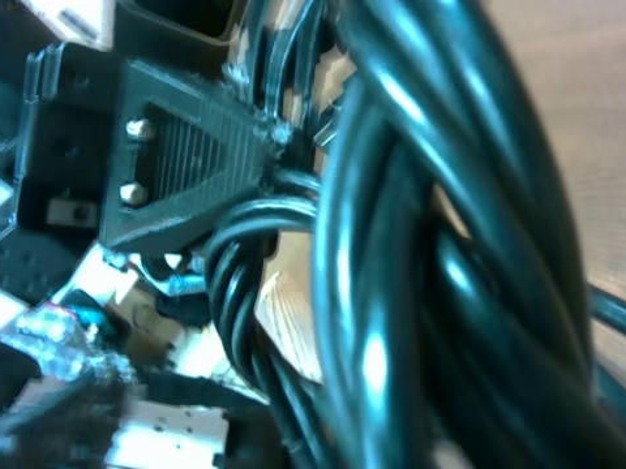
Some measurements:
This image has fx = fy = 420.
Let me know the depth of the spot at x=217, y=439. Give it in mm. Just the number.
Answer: 433
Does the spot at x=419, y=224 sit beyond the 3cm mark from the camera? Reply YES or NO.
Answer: YES
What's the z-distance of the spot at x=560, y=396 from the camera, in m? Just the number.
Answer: 0.063
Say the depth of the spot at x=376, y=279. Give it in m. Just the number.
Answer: 0.064
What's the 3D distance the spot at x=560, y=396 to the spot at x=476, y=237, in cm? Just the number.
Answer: 2.8
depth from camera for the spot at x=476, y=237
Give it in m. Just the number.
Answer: 0.064
